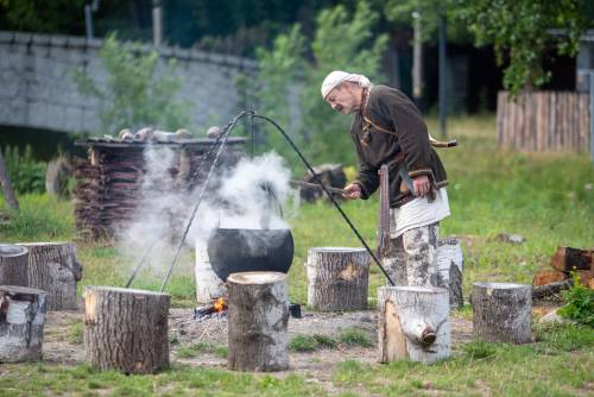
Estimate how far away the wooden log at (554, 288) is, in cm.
2000.0
